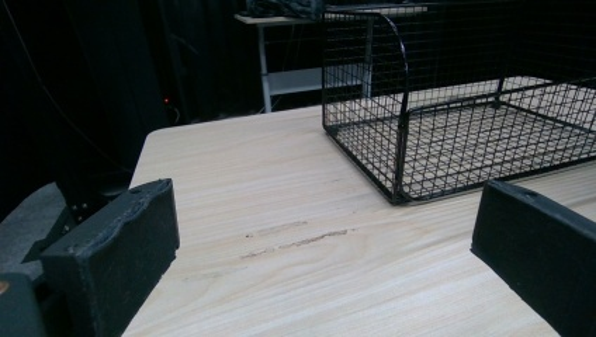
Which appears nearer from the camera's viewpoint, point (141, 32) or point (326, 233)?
point (326, 233)

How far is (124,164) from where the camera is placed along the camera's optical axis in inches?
57.91

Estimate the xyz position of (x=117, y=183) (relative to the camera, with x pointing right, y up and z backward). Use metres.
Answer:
(-0.914, -0.073, -1.534)

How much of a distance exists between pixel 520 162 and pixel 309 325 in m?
0.314

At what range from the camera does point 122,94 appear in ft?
4.397

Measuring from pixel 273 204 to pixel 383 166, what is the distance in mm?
141

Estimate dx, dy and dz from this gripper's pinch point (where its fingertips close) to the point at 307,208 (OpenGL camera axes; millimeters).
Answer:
(-1, -32, -188)

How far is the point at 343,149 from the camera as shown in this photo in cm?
40.2

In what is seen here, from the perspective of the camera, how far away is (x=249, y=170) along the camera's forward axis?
0.376 meters

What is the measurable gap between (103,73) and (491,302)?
1511mm

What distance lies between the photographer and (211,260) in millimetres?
248

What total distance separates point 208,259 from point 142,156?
0.823 feet

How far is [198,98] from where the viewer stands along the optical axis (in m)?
2.124

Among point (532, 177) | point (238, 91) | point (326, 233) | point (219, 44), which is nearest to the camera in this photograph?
point (326, 233)

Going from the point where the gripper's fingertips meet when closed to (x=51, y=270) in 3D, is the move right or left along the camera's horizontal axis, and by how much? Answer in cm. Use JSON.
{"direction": "left", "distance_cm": 5.2}

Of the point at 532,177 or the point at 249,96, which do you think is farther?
the point at 249,96

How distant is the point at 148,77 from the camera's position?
1361 millimetres

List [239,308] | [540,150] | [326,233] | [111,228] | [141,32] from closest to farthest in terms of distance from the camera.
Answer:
1. [111,228]
2. [239,308]
3. [326,233]
4. [540,150]
5. [141,32]

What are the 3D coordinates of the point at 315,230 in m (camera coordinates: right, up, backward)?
(0.015, -0.055, -0.272)

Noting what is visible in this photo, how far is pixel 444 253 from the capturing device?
9.44 inches

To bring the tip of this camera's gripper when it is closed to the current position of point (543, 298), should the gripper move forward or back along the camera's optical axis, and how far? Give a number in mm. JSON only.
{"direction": "back", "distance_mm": 47}

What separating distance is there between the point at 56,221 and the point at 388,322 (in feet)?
5.194

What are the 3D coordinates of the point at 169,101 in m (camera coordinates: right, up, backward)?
(-0.690, 0.359, -1.631)

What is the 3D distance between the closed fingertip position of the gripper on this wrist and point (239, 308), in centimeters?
13.9

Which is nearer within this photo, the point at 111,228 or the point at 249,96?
the point at 111,228

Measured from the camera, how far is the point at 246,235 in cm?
27.3

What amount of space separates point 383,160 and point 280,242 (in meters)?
0.178
